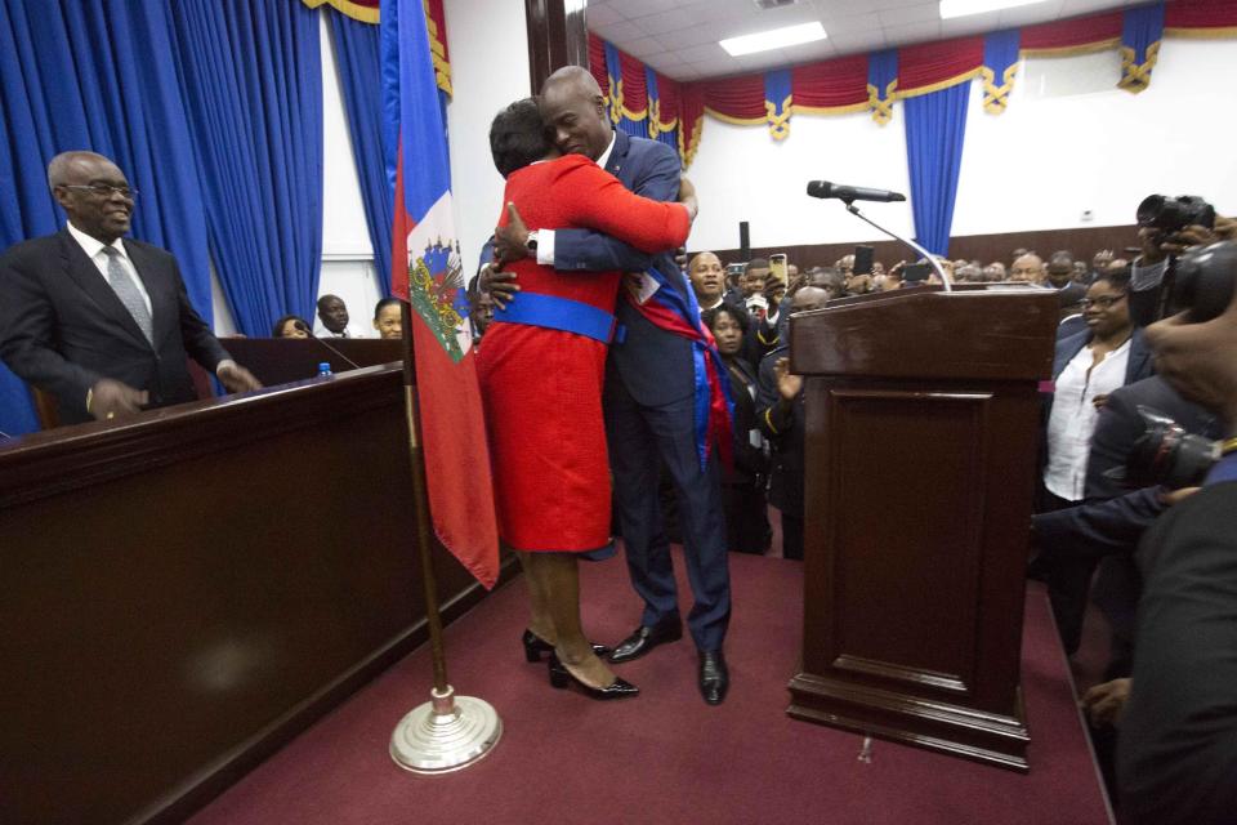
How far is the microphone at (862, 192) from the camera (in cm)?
132.5
